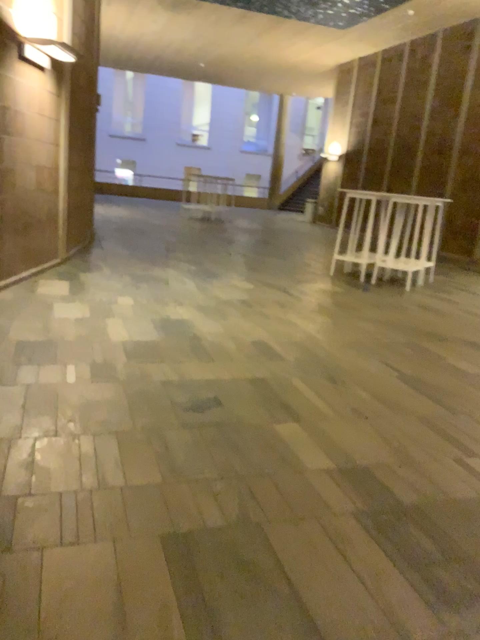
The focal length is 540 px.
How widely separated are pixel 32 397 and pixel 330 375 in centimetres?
185

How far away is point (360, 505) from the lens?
2117 millimetres

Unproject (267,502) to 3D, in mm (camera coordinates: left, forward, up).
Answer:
(-110, 2070, -730)

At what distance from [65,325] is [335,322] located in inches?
92.2

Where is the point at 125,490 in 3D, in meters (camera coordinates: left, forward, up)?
(0.44, 2.05, -0.68)

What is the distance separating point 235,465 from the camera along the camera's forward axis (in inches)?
91.0

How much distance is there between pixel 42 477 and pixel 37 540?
1.23 ft

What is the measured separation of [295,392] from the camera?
3.20 metres

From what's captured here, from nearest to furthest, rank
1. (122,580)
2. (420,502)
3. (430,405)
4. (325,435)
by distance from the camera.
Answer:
(122,580)
(420,502)
(325,435)
(430,405)

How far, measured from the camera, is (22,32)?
4.80 meters

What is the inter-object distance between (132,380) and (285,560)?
160 cm

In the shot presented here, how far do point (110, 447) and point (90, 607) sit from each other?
90 centimetres

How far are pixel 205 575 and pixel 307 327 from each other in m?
3.11

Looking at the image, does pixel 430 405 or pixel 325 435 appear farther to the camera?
pixel 430 405

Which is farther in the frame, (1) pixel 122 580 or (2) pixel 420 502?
(2) pixel 420 502

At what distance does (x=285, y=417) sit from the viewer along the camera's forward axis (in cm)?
284

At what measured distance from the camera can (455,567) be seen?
1.81 m

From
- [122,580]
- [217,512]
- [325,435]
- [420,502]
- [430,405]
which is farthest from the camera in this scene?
[430,405]

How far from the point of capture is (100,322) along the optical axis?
4.09 meters

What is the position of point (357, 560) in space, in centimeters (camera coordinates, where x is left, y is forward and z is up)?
(-40, 180, -83)

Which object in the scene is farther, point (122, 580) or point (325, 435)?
point (325, 435)

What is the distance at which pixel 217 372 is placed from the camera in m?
3.37

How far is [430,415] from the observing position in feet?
10.1
